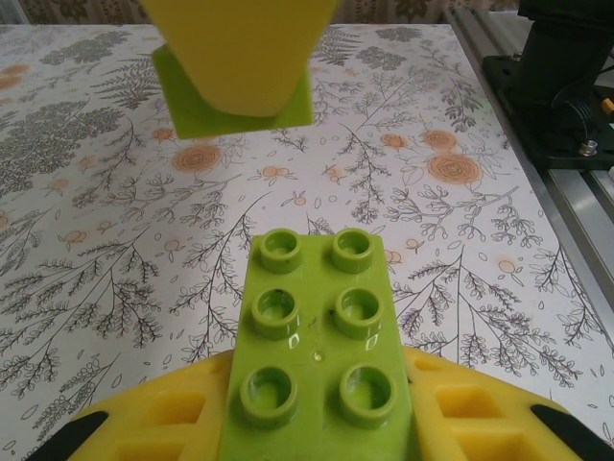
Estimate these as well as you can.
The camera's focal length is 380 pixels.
Out of the metal rail seen at (576, 221) and the lime six-stud brick seen at (317, 317), which is closer to the end effector?
lime six-stud brick

